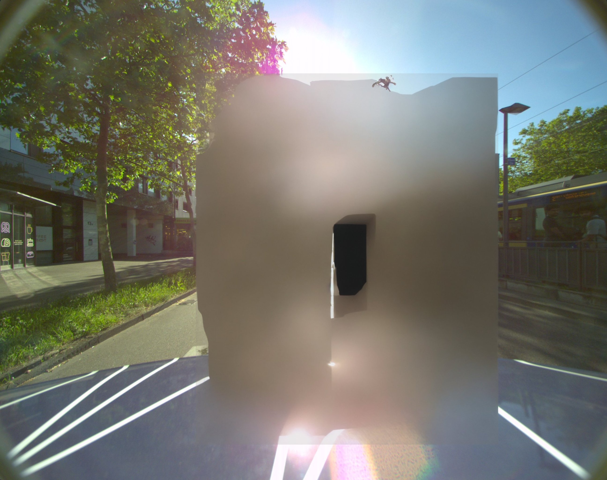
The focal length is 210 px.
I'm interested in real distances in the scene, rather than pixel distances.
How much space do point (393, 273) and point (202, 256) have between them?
18.2 metres

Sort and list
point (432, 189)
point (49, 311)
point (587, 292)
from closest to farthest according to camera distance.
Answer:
point (587, 292) → point (49, 311) → point (432, 189)

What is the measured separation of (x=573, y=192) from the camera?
6975 millimetres

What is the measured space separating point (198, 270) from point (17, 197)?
8183 millimetres

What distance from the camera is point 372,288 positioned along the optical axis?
23.3ft

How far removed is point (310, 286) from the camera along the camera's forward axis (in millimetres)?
7717

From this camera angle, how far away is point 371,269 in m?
11.3

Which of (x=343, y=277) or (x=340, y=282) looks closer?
(x=340, y=282)

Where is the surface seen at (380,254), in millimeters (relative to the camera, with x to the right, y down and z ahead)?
(4701, 761, 13236)

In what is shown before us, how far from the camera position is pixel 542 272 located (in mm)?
4636

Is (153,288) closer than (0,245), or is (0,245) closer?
(153,288)

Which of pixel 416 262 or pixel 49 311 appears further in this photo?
pixel 416 262

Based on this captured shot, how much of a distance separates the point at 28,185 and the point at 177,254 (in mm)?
13143

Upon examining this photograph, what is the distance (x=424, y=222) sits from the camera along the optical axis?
15020 mm

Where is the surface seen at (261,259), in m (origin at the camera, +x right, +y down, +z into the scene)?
(-4.07, 1.58, 20.15)

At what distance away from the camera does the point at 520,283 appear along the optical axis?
5006 mm

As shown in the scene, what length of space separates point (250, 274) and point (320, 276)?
417 centimetres

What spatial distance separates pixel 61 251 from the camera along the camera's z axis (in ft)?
43.4

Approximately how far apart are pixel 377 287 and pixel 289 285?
3172 mm

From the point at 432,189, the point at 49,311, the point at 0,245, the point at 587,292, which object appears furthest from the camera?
the point at 432,189

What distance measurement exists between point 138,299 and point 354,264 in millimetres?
11204

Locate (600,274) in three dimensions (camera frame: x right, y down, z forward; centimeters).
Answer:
(525, 57, 378)

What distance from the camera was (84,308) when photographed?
4335mm
